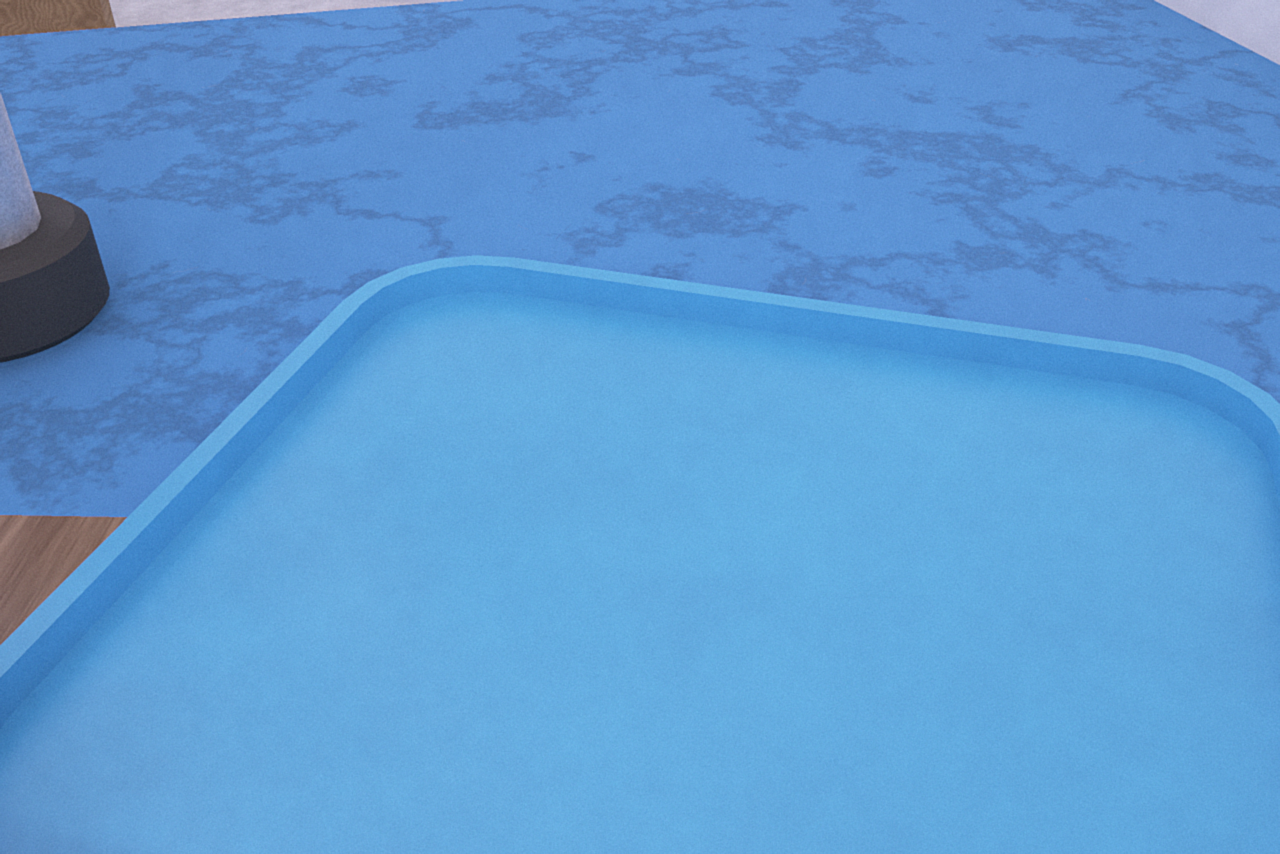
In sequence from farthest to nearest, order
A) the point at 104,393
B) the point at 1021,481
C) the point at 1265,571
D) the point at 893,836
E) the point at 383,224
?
the point at 383,224
the point at 104,393
the point at 1021,481
the point at 1265,571
the point at 893,836

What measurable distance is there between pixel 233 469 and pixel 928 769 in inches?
8.46

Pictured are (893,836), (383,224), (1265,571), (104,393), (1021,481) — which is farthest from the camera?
(383,224)

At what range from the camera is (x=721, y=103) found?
60.7cm

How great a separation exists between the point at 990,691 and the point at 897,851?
5.3 centimetres

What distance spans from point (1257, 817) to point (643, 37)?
0.542 m

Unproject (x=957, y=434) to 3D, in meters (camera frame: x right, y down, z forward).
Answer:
(0.098, 0.002, 0.374)

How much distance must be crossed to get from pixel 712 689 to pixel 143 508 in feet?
0.534

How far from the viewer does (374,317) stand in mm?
429

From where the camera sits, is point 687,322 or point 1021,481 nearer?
point 1021,481

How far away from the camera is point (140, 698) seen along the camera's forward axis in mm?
290

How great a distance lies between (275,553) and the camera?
1.089ft

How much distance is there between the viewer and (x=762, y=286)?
45.6cm

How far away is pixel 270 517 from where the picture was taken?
344mm

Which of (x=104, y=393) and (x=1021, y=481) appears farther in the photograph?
(x=104, y=393)

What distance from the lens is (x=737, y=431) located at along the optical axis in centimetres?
37.6

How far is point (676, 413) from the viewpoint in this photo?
1.260 feet

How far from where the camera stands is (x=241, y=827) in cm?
26.1

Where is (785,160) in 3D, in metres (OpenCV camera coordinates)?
(0.066, -0.121, 0.550)

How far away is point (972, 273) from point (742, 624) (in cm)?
21.4

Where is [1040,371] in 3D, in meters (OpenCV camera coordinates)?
(0.132, -0.018, 0.402)

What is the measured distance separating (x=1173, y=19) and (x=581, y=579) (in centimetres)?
57.6
